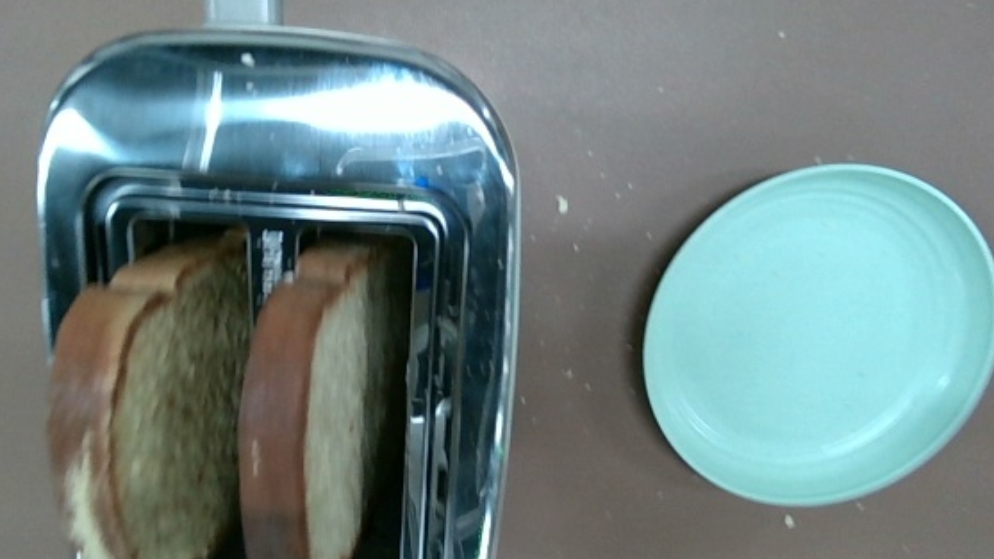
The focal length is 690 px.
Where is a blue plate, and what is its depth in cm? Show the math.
Location: (825, 331)
Edges: (692, 466), (953, 204)
Size in pixels = √((953 - 692)² + (466 - 204)²) = 370 px
True size ≈ 19.8 cm
Distance from the camera = focal length × true size / size in pixels = 690 × 19.8 / 370 = 36.9 cm
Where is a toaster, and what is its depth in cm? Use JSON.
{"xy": [265, 127], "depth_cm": 20.3}
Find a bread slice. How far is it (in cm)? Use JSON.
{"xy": [150, 350], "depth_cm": 19.6}
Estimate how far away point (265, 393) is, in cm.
18.2
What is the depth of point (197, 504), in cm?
23.3
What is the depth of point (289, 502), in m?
0.186
